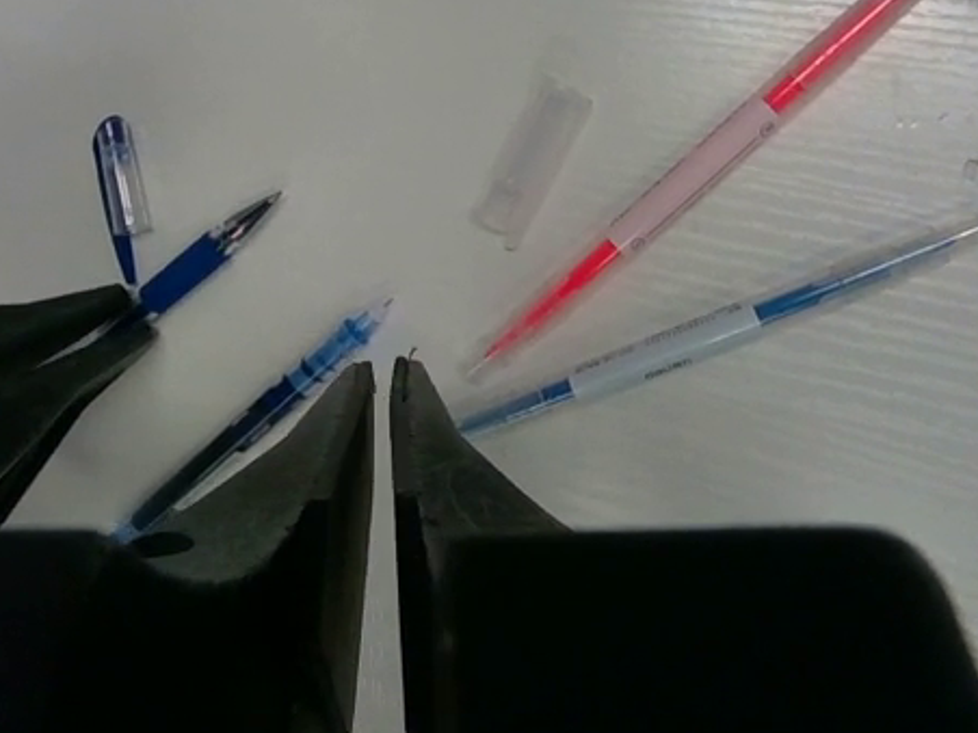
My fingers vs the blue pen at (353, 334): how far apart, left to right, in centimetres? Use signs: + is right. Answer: -1.1
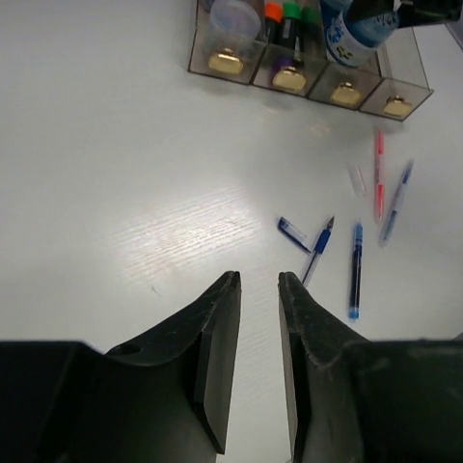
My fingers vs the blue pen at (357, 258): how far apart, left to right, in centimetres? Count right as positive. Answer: 10.3
